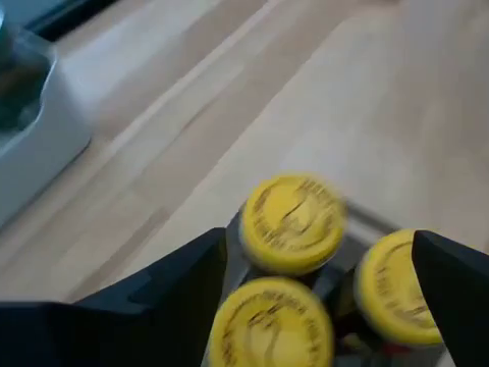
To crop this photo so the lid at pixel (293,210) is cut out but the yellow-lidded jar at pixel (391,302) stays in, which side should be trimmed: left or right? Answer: left
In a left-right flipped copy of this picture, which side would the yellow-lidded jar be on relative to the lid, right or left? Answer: left
